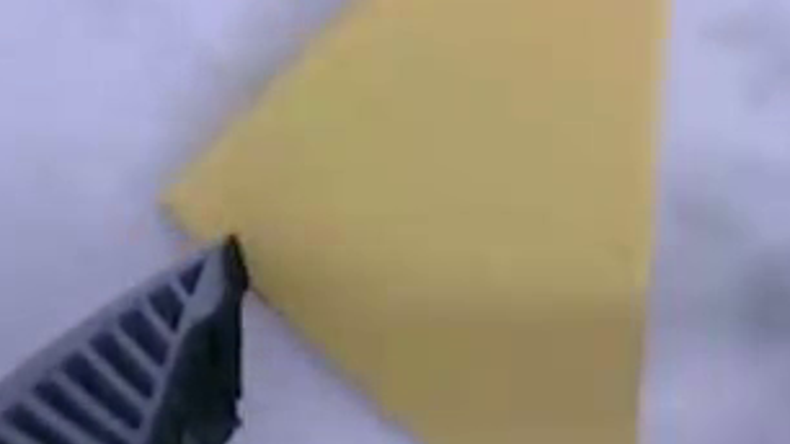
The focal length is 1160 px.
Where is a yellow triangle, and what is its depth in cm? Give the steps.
Pixel: (435, 189)
Edge pixels: (238, 119), (653, 146)
Span in pixels = √((653 − 238)² + (146 − 119)²) = 416 px
Actual span ≈ 4.1 cm
Depth = focal length × actual span / span in pixels = 1160 × 4.1 / 416 = 11.4 cm
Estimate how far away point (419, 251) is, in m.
0.118
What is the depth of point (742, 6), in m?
0.115
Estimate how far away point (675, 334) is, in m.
0.126
